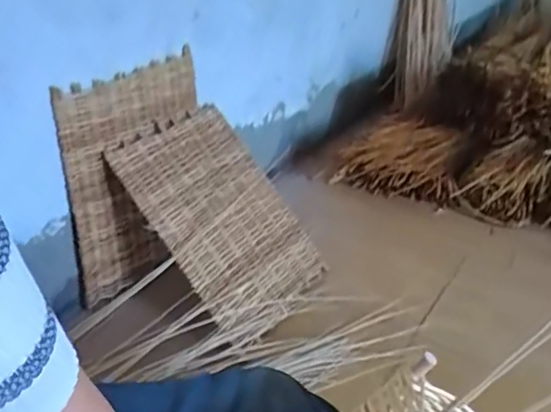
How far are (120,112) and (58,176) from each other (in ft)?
0.531

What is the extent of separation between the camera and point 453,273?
1334mm

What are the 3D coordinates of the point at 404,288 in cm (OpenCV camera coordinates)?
(31.6, 20.2, 144.4)

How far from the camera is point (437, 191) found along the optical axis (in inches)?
62.08

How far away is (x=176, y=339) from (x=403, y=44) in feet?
4.232

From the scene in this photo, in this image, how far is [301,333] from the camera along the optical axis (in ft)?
3.704

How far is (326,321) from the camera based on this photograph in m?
1.173

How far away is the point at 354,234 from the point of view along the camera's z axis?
5.202 ft

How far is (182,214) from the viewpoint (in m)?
1.119

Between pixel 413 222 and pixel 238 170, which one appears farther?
pixel 413 222

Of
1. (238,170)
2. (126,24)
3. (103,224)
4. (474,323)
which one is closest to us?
(126,24)

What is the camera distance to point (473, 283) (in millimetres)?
1317

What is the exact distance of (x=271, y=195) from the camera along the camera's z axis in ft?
4.224

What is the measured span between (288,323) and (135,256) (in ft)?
1.227

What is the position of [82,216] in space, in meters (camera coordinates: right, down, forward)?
(-0.353, 0.018, 1.082)

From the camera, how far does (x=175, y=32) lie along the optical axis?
3.814 feet

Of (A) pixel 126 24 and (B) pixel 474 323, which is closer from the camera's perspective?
(A) pixel 126 24

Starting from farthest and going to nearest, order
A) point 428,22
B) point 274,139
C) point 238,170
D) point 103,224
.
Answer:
point 428,22, point 274,139, point 238,170, point 103,224

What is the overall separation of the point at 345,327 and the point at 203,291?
0.983 feet

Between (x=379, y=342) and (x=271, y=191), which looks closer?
(x=379, y=342)

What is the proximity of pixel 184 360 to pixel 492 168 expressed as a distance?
874 millimetres

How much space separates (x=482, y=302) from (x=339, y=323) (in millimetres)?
381

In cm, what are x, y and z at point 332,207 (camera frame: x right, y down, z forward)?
(15.9, 0.3, 165.5)
